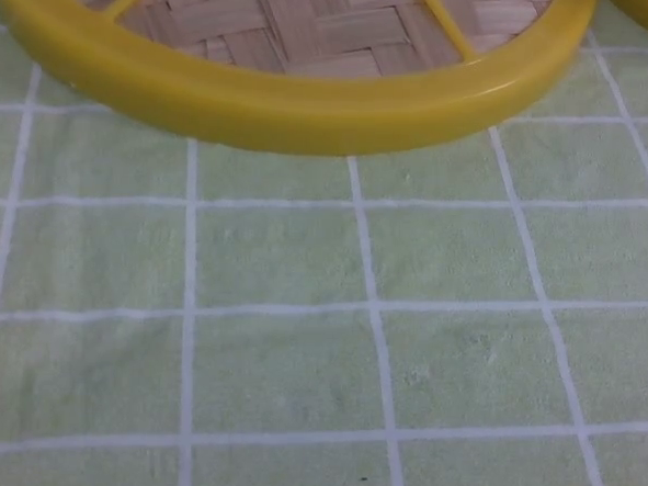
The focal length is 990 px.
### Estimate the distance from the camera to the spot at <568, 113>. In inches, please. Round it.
approximately 13 inches

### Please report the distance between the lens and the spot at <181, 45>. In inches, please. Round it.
approximately 12 inches

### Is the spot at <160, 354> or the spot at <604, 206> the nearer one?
the spot at <160, 354>

